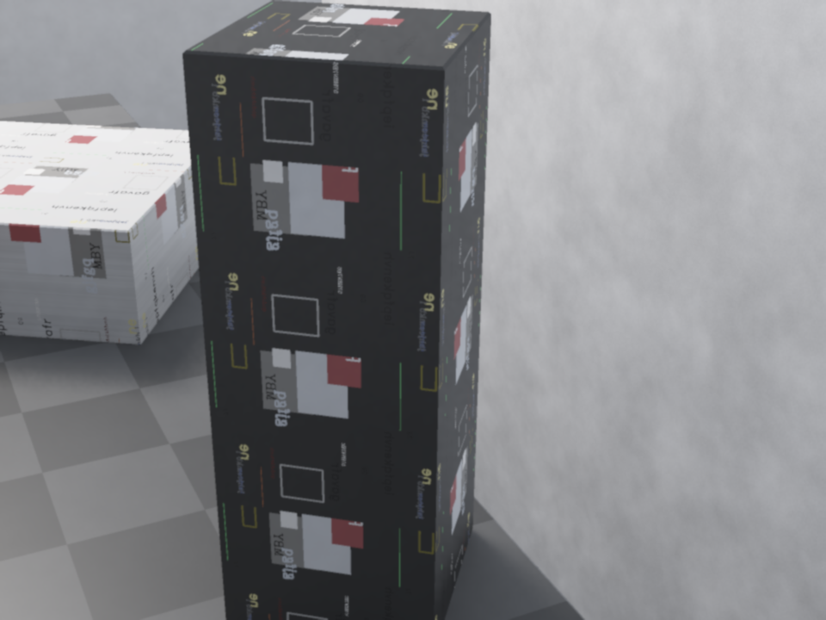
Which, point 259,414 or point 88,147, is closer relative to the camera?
point 259,414

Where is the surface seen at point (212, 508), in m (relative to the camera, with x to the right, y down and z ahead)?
(-0.079, 0.078, 0.466)

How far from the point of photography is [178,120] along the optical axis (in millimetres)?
3198

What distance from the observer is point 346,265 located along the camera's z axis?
33.6cm

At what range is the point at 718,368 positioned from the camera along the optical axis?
643mm

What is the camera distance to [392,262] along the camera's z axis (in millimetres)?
332

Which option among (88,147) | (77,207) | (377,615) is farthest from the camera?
(88,147)

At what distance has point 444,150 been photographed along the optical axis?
1.038 feet

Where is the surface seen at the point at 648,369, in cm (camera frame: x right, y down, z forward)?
(14.0, 3.6, 70.4)

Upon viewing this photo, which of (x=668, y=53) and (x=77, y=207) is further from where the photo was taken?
(x=668, y=53)

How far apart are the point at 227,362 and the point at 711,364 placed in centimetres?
36.3

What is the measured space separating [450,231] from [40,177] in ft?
1.20

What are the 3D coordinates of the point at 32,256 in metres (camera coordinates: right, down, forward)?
(-0.186, -0.026, 0.577)

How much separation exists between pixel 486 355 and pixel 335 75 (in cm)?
59.9

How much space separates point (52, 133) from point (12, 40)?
2545 millimetres

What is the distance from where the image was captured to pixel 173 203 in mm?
626

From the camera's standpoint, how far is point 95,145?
2.238 feet

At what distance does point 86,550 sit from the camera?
1.447 feet

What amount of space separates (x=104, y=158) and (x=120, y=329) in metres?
0.12

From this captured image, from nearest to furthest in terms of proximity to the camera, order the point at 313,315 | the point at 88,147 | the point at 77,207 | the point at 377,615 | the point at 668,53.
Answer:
the point at 313,315 → the point at 377,615 → the point at 77,207 → the point at 668,53 → the point at 88,147

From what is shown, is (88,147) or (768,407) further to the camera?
(88,147)

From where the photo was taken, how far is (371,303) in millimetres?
339

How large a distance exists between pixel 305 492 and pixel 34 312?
273mm
